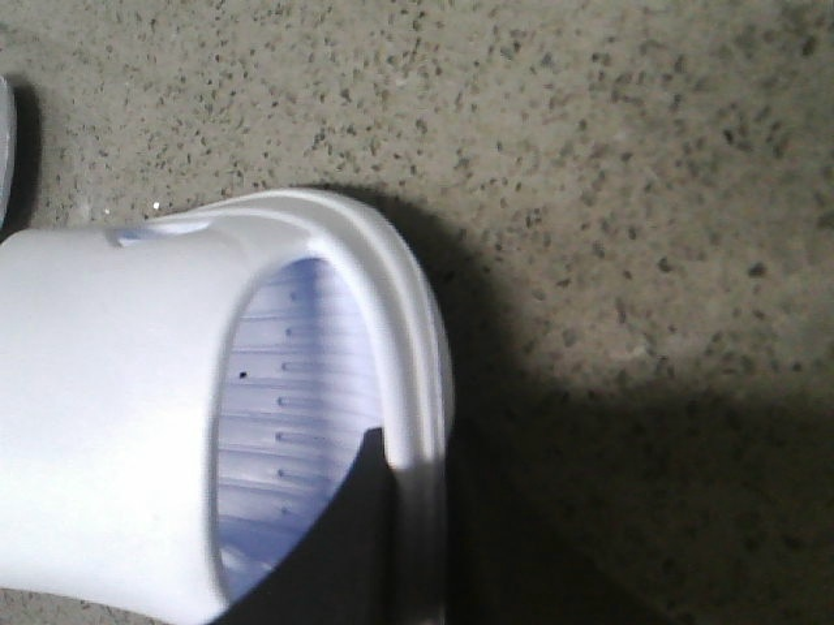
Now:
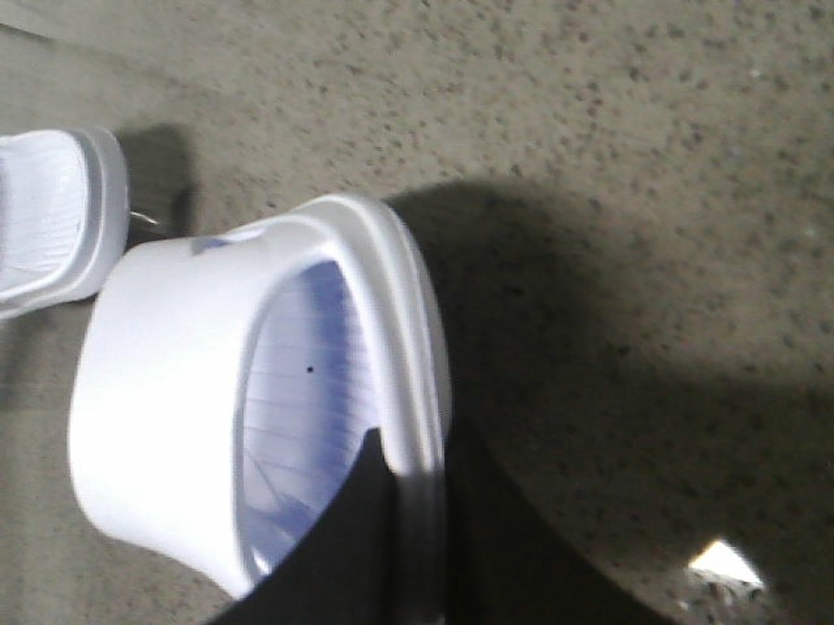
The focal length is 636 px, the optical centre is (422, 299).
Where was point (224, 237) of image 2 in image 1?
moved
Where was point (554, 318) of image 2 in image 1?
hidden
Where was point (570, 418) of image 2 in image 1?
hidden
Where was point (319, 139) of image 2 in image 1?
[153, 79]
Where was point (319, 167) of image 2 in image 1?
[154, 109]
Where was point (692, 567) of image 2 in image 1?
hidden
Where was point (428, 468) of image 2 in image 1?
moved
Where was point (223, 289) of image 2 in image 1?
moved
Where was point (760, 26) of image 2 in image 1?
out of view
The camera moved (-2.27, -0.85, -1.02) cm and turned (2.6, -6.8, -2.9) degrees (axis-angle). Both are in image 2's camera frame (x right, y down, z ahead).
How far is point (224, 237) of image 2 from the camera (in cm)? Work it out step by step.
Same point in image 1: it moved, so can't triangulate
Estimated depth ~ 15.2 cm
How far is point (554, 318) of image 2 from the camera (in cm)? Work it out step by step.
Same point in image 1: hidden, so can't triangulate
Estimated depth ~ 16.0 cm
